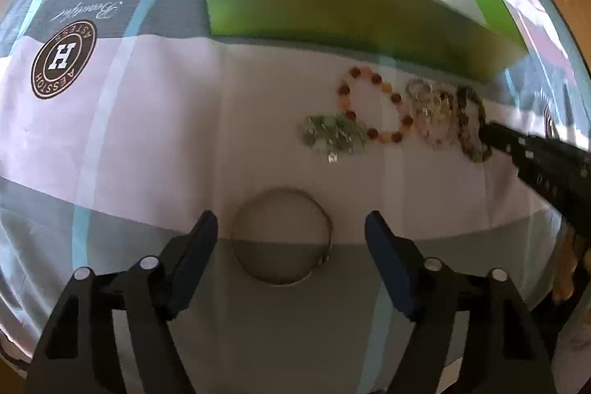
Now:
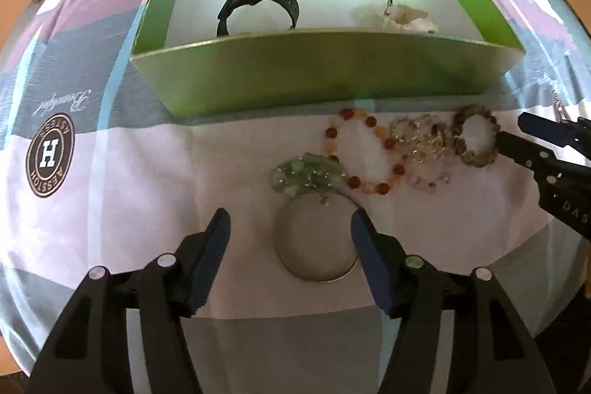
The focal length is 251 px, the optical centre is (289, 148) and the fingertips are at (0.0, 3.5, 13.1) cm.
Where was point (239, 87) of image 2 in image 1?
[284, 15]
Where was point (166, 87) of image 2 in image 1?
out of view
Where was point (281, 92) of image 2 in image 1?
[320, 30]
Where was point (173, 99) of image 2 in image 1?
[223, 11]
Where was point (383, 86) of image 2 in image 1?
[406, 48]
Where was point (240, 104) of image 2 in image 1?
[279, 32]
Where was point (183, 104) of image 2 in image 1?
[229, 19]
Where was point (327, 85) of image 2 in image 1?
[358, 34]
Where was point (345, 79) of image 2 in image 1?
[373, 33]
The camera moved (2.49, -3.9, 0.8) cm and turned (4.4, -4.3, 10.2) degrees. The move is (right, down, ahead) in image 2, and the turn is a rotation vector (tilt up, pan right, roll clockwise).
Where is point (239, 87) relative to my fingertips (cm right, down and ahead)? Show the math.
Match in image 1: (284, 15)
Lens distortion: too large to triangulate
Estimated depth ≈ 14.6 cm
Right of the camera ≈ -3.0 cm
Down from the camera ≈ -3.7 cm
From the fingertips = (right, down, depth) − fingertips = (-3.0, -3.7, 14.6) − (0.0, 3.5, 13.1) = (-3.0, -7.2, 1.5) cm
Between the fingers? no
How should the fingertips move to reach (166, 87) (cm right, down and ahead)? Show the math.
Match in image 1: out of view, so can't triangulate
Estimated depth ≈ 13.1 cm
Right of the camera ≈ -7.2 cm
Down from the camera ≈ -3.6 cm
From the fingertips = (right, down, depth) − fingertips = (-7.2, -3.6, 13.1) − (0.0, 3.5, 13.1) = (-7.2, -7.1, 0.0) cm
Between the fingers? no
